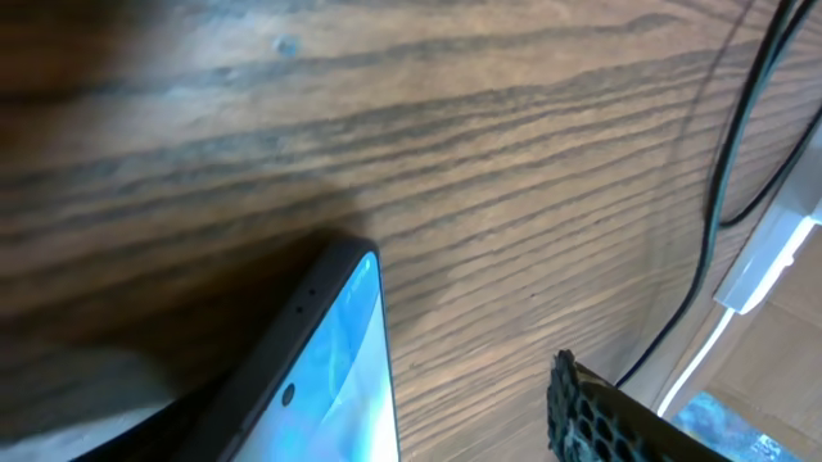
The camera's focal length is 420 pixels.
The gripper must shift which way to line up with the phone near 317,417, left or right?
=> The phone near 317,417? left.
